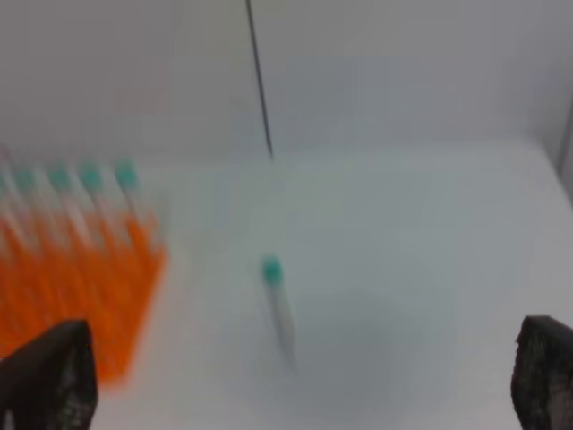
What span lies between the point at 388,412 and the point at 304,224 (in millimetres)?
235

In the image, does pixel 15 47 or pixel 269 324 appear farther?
pixel 15 47

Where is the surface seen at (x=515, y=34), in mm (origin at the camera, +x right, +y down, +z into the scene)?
(243, -195, 592)

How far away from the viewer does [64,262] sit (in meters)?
0.547

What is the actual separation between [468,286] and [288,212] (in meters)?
0.213

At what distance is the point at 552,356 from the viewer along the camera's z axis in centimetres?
10.9

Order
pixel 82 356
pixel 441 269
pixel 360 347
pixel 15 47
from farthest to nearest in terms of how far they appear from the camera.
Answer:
pixel 15 47 → pixel 441 269 → pixel 360 347 → pixel 82 356

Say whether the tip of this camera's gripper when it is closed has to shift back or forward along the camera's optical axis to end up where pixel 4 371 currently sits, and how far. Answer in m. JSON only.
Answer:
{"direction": "back", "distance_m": 0.028}

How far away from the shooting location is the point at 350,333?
495 millimetres

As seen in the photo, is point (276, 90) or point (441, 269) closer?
point (441, 269)

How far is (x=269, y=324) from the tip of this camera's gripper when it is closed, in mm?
397

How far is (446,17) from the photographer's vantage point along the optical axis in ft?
1.912

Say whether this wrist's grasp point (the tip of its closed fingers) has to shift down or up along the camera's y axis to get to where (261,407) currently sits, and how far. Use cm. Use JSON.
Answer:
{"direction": "down", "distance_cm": 12.6}

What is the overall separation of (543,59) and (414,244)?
0.832 ft

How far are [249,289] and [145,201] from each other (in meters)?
0.202

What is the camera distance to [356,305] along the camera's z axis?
0.517 metres

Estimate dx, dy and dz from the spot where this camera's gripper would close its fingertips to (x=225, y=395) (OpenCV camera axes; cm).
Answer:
(-5.5, 12.0, 33.8)

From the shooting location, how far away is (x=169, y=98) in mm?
671

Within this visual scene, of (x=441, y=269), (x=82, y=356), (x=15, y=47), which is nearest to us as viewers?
(x=82, y=356)

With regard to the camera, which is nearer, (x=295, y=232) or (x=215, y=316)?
(x=215, y=316)

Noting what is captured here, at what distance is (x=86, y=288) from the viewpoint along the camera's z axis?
519 mm

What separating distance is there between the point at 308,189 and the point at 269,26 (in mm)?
191

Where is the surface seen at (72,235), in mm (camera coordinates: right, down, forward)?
(-225, 20, 571)

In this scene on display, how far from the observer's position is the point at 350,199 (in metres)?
0.641

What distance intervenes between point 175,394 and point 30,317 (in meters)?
0.151

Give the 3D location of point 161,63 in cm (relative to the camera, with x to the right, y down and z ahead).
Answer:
(-14.8, -17.8, 64.0)

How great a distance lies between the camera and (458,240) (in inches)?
22.65
